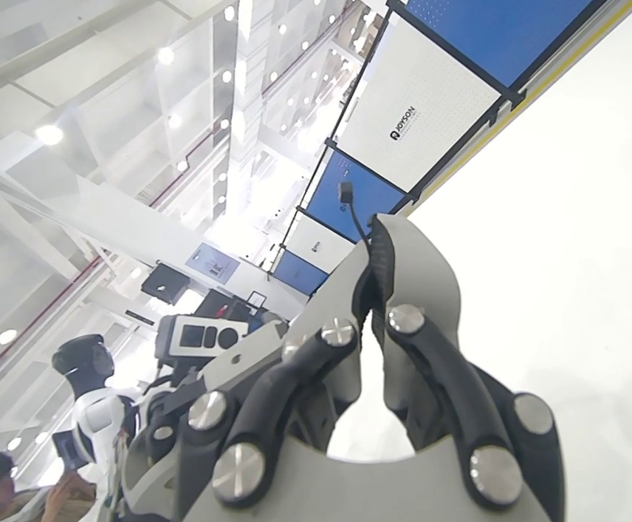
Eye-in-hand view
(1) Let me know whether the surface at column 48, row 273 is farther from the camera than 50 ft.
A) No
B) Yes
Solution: A
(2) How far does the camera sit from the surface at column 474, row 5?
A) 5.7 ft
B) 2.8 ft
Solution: A
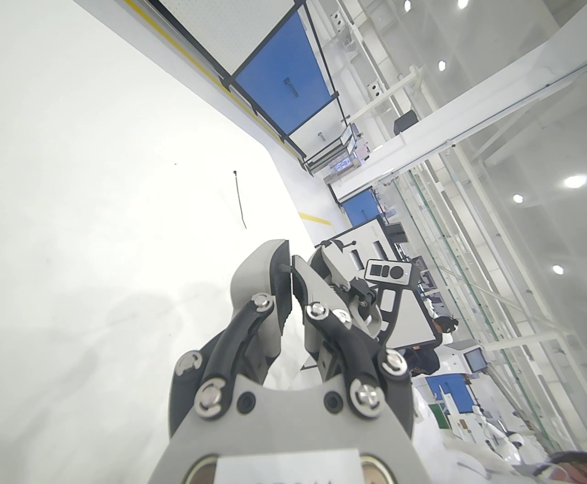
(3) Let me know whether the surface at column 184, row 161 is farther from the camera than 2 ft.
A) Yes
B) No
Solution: B
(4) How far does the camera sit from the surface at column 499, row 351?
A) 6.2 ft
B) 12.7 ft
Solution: B
